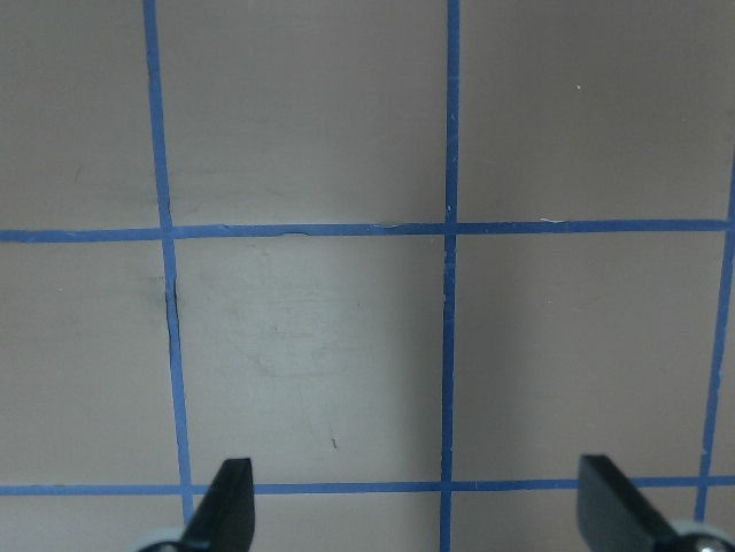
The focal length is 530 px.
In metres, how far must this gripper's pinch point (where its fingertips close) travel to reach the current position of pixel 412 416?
0.328

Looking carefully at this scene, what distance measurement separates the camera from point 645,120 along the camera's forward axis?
436 millimetres

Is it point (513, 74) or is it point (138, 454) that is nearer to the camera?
point (513, 74)

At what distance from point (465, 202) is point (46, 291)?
36.8 cm

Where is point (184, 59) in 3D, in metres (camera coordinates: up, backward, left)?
(0.173, -0.426, 0.151)

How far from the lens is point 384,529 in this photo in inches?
19.65

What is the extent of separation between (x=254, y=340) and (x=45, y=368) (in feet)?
0.618

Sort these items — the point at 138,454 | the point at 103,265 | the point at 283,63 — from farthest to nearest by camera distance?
the point at 138,454, the point at 103,265, the point at 283,63

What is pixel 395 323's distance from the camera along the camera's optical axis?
46.5 cm

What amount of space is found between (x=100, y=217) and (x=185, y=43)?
6.32 inches

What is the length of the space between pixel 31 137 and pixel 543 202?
428 millimetres

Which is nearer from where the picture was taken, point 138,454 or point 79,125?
point 79,125

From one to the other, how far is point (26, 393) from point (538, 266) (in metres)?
0.467

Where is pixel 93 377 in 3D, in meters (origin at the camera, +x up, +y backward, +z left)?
(-0.091, -0.472, 0.248)

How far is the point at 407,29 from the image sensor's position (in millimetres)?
423

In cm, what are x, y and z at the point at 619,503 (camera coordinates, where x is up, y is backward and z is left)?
(-5.2, -12.1, -5.6)

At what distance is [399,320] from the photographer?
464mm

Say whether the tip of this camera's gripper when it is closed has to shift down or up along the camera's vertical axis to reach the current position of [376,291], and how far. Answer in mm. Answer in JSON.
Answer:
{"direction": "up", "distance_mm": 44}

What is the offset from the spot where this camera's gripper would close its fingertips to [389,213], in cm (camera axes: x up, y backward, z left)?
(11.0, -28.8, -0.3)

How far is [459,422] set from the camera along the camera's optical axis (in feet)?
1.578

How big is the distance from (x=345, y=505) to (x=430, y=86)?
379mm

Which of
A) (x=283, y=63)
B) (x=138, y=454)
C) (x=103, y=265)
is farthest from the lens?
(x=138, y=454)

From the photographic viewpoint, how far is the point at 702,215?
17.71 inches

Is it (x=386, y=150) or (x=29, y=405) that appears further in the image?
(x=29, y=405)

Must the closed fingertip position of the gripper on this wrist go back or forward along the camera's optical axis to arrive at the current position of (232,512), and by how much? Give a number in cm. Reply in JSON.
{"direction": "back", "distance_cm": 3.5}

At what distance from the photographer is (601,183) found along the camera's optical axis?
1.459ft

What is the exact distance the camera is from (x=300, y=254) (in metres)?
0.454
